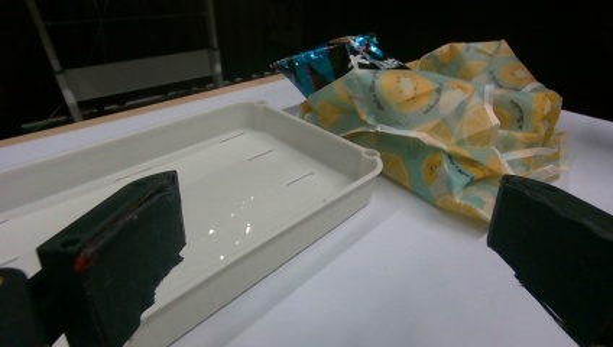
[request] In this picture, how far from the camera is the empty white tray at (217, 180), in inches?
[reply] Depth: 12.1 in.
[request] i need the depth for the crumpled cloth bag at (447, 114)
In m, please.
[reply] About 0.278 m.
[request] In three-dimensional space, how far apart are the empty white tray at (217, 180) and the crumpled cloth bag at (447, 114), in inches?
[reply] Somewhere around 8.8 in.
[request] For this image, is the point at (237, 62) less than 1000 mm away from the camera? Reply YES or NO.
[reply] NO
